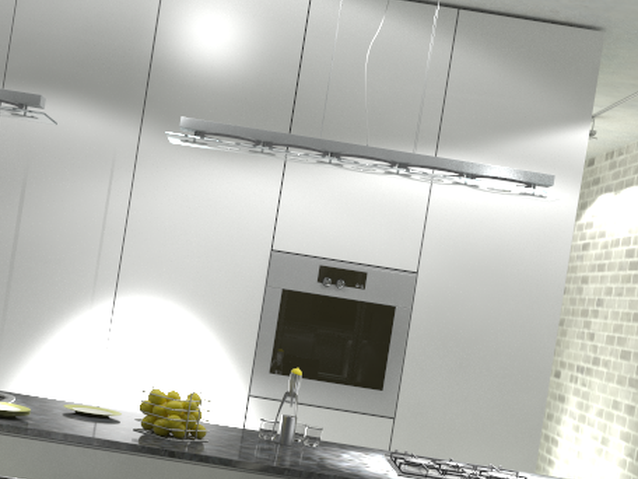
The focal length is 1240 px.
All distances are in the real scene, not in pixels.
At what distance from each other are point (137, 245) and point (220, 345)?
612 millimetres

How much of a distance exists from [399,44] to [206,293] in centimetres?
149

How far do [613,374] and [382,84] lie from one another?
3.67 m

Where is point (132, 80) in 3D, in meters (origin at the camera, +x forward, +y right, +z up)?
(5.88, -0.88, 0.75)

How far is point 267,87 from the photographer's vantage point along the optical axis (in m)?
5.91

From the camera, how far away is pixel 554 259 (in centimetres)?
595

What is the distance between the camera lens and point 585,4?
5.65 metres

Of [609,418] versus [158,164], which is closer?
[158,164]

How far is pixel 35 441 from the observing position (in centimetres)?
392

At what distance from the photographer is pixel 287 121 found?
19.4 ft

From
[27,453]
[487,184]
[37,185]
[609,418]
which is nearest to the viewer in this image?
[27,453]

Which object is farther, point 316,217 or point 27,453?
point 316,217

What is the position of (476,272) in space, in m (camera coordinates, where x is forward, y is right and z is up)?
(5.92, 0.74, -0.16)

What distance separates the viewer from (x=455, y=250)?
593cm

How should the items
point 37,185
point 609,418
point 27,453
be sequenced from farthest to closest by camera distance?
point 609,418 → point 37,185 → point 27,453

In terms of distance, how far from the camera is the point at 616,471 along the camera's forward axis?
27.1ft

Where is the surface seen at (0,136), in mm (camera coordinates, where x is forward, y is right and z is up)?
(5836, -1506, 486)

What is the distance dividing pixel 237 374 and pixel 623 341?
12.2ft

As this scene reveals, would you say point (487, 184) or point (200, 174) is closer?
point (487, 184)

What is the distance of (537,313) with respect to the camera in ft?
19.5

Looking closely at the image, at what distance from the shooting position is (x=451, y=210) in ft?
19.5

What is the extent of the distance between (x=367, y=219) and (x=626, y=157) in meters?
4.00

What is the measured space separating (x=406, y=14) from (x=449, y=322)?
1.47 meters
